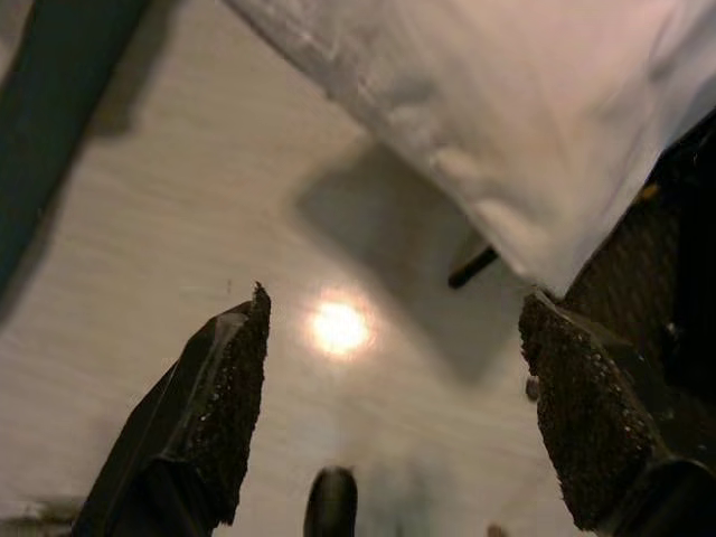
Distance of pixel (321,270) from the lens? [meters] 0.738 m.
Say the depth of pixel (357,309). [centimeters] 71.6 cm.
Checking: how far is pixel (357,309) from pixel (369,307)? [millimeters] 20 mm.
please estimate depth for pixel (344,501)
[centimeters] 63.2 cm.
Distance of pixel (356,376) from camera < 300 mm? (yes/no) No.
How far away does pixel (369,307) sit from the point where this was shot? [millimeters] 715 mm.
